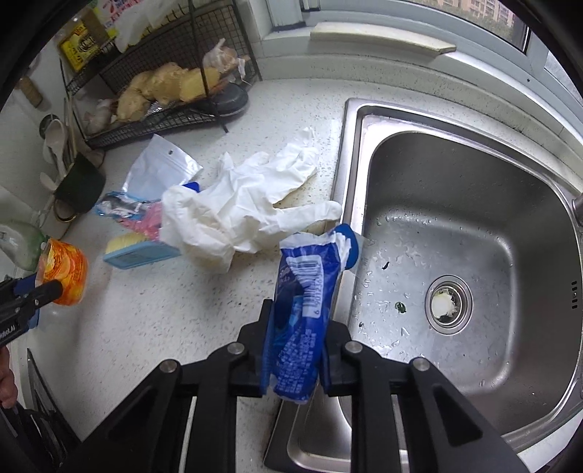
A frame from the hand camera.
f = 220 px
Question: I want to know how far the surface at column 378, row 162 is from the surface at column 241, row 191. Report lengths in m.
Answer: 0.168 metres.

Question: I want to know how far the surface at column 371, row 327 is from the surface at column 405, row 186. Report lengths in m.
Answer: 0.234 metres.

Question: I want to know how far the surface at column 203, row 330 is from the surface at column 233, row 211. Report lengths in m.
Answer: 0.104 metres.

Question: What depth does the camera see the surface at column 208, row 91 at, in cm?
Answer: 20.8 centimetres.

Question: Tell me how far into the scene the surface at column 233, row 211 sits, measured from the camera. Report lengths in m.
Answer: 0.160 metres.

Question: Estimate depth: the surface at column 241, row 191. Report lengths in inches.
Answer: 6.8 inches.

